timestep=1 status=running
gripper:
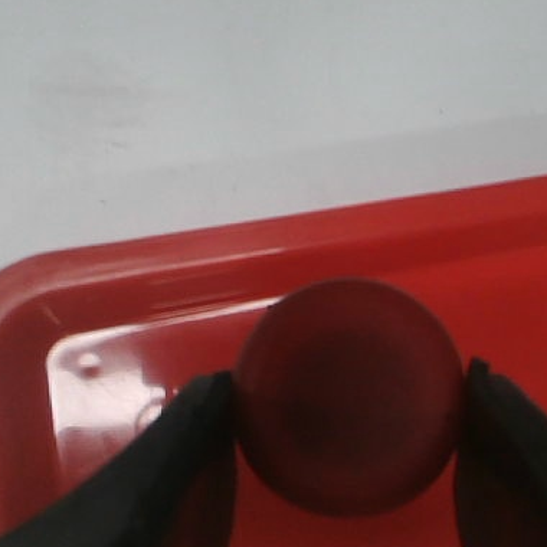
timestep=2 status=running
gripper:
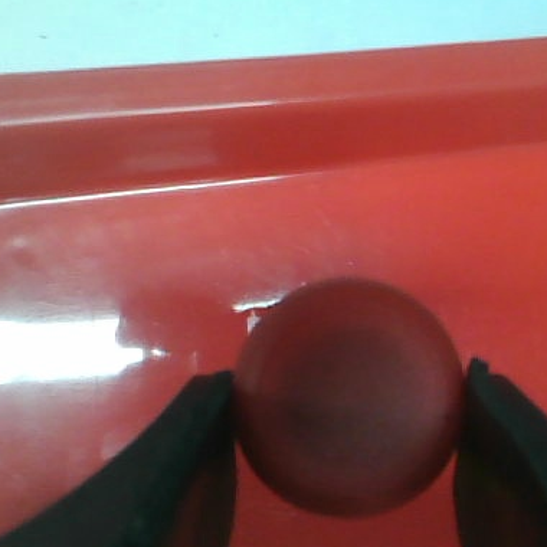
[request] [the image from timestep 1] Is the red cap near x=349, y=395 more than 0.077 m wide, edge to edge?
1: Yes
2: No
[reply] 2
